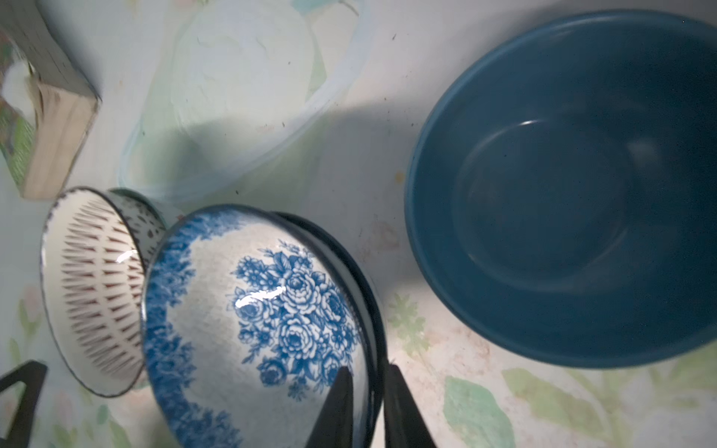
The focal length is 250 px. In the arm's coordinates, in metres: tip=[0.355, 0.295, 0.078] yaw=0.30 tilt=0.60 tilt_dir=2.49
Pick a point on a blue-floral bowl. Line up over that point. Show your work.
Blue-floral bowl: at (272, 310)
Spot straight below the gripper: (400, 319)
Error right in the picture ≈ -0.062 m
Error up in the picture ≈ 0.010 m
Picture right, in the arm's axes = (cos(yaw), sin(yaw)) = (cos(0.30), sin(0.30)) = (0.955, 0.296)
Picture up, in the arm's axes = (-sin(yaw), cos(yaw)) = (-0.296, 0.955)
Move = error right * picture right + error up * picture up = -0.062 * (0.955, 0.296) + 0.010 * (-0.296, 0.955) = (-0.062, -0.009) m
Target = tip + move = (0.355, 0.295) + (-0.062, -0.009) = (0.293, 0.286) m
Distance to move = sqrt((-0.062)^2 + (-0.009)^2) = 0.063 m
Already lined up (within 0.02 m)? 0.063 >= 0.02, so no
